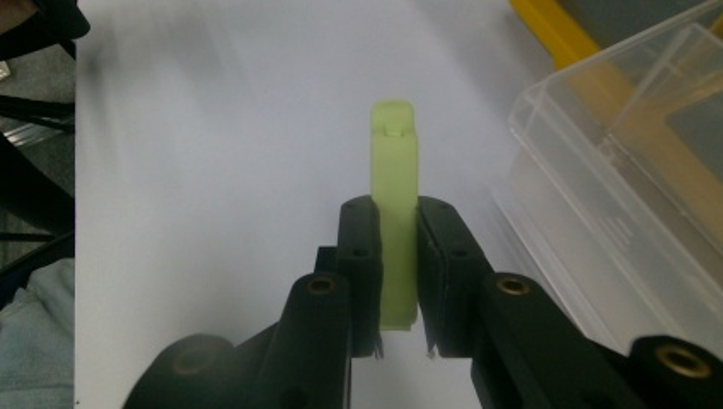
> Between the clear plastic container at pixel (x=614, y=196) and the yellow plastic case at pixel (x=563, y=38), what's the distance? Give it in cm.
17 centimeters
